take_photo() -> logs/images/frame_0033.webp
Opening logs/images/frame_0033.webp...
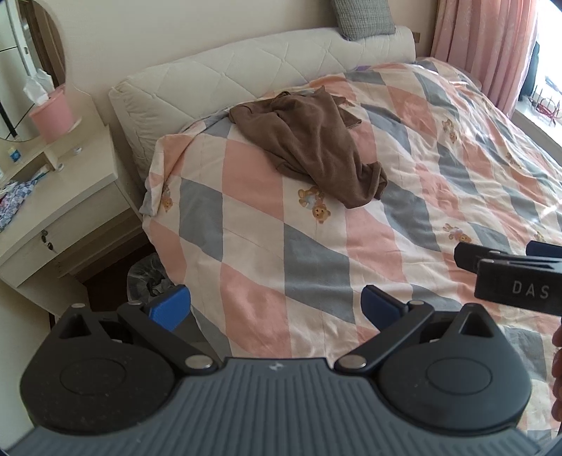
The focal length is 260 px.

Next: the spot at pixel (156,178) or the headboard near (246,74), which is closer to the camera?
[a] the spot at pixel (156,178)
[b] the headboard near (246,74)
a
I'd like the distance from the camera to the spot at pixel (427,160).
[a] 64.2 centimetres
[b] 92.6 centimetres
a
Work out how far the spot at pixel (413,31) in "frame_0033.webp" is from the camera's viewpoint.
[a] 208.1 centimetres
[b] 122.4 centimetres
b
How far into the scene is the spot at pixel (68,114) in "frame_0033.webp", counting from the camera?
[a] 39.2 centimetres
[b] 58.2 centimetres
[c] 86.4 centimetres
b
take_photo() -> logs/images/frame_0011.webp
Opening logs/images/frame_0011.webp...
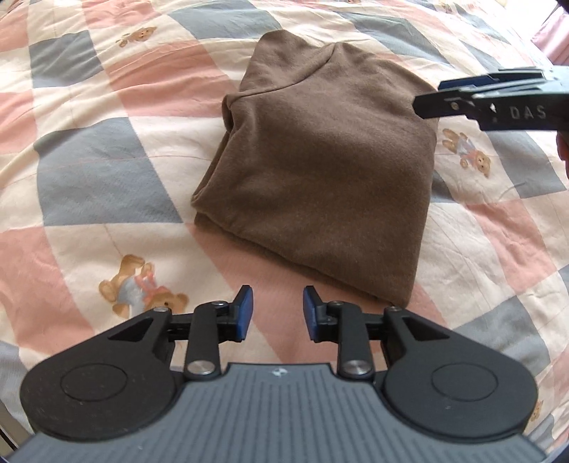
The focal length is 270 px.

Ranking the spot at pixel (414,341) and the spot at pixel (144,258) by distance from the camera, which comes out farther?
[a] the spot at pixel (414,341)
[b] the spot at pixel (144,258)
b
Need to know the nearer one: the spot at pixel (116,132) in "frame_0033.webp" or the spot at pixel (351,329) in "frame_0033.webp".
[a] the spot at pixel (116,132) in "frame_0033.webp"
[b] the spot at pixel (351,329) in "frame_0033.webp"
b
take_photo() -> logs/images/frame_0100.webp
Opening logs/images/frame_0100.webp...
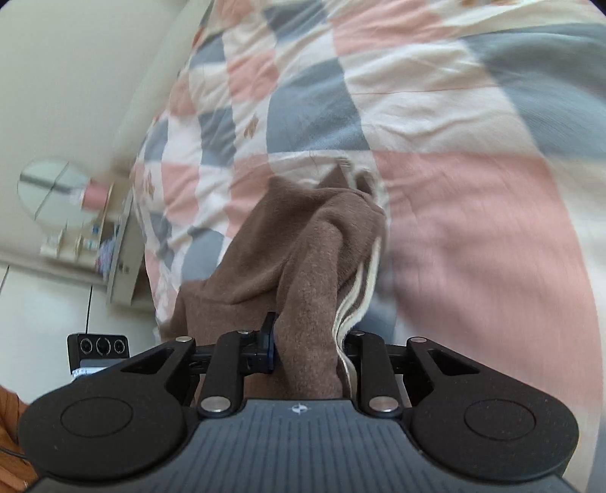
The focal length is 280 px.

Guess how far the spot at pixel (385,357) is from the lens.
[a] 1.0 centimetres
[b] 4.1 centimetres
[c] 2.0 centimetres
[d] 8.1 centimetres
d
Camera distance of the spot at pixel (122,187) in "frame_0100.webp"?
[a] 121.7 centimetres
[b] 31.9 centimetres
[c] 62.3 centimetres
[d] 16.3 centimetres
a
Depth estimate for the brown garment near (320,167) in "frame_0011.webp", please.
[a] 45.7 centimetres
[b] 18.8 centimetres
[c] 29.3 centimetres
b
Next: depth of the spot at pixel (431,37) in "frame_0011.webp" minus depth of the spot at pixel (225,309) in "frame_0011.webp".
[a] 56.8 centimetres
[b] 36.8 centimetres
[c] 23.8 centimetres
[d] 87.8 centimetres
c
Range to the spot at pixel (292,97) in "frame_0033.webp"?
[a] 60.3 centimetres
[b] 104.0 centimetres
a
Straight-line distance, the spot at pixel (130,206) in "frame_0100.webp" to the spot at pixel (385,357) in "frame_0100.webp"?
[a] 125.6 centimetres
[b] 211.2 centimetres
a
